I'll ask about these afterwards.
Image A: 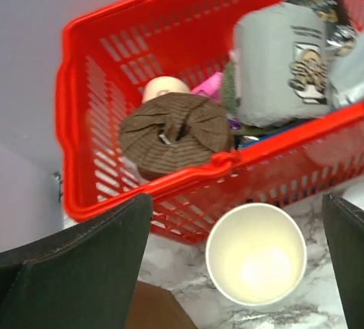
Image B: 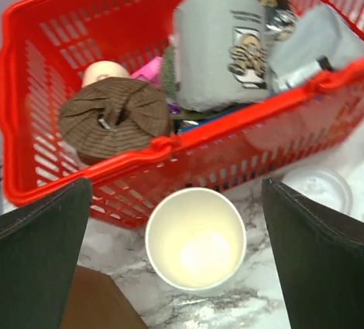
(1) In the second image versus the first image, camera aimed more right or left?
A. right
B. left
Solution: A.
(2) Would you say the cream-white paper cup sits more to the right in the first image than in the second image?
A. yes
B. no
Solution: A.
